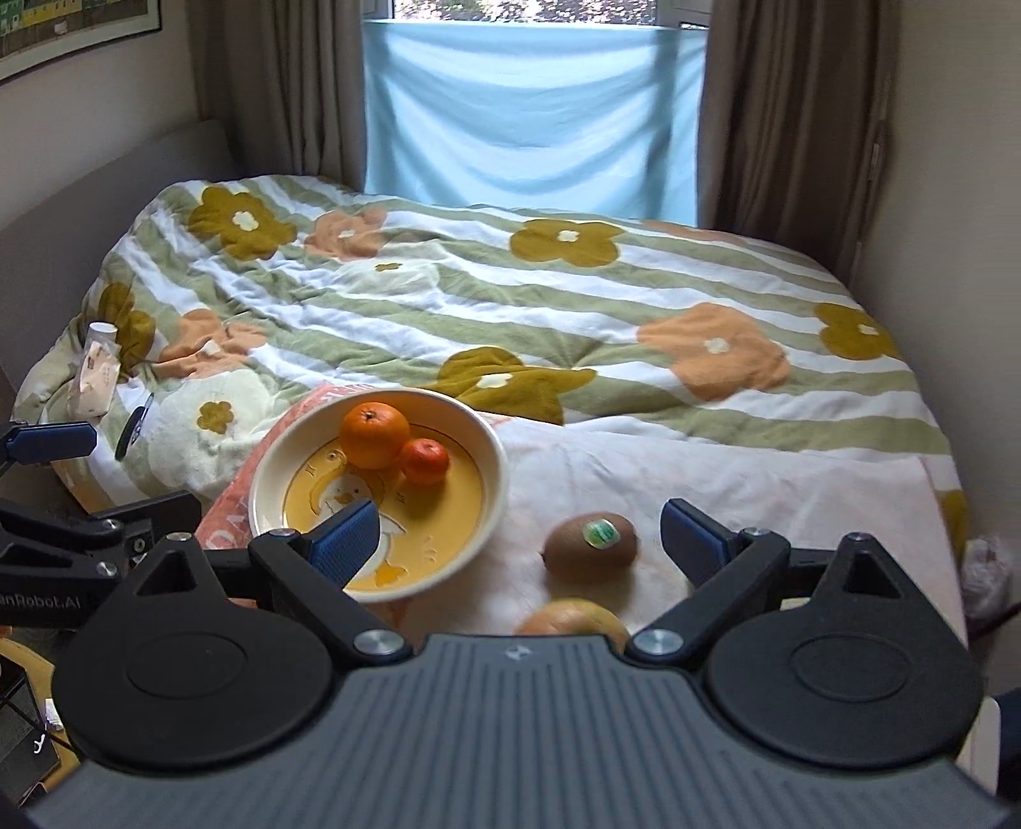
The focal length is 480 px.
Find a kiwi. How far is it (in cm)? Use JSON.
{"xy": [597, 545], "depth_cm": 29.2}
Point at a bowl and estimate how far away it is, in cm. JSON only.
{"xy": [448, 519], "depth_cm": 34.0}
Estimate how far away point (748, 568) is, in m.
0.074
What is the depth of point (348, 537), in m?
0.107
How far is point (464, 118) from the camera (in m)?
1.366
